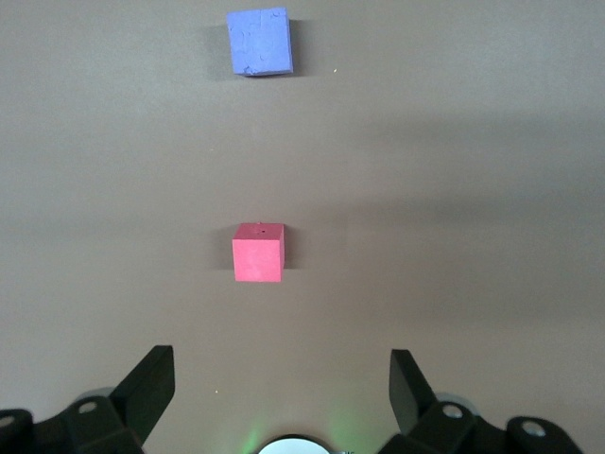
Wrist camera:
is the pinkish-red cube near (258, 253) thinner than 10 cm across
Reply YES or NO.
YES.
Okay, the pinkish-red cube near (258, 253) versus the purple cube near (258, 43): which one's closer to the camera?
The purple cube.
